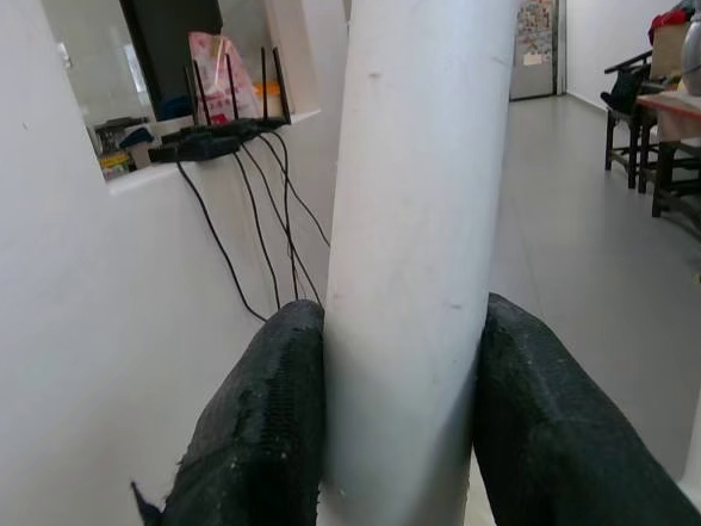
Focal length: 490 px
distance camera to point (335, 270) ... 3.2 inches.
extra camera distance point (4, 347) compared to point (426, 104) ... 19.3 inches.
depth reading for point (380, 358) ... 3.0 inches.
3D dist point (4, 347) to point (427, 367) ... 25.1 inches.
depth at point (357, 484) ... 3.2 inches.
distance from camera to point (427, 367) ... 3.0 inches.
